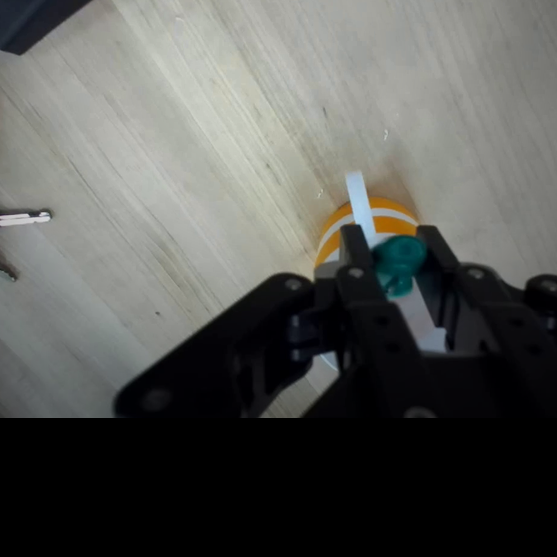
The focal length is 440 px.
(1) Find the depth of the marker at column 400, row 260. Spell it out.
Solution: Fifteen centimetres
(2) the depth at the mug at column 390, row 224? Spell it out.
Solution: Twenty-two centimetres
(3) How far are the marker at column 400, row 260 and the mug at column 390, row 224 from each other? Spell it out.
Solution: Seven centimetres
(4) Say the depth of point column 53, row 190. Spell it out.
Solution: Twenty-nine centimetres
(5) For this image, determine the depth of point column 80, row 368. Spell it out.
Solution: Thirty-three centimetres
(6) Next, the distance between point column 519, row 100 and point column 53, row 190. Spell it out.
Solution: Twenty-eight centimetres
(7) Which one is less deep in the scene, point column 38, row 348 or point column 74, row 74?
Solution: Point column 74, row 74
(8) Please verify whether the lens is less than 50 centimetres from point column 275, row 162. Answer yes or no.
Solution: Yes
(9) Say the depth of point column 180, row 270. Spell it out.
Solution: Thirty centimetres
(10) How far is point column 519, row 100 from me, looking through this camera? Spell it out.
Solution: Twenty-four centimetres
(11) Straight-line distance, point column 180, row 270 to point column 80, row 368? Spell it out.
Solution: Twelve centimetres
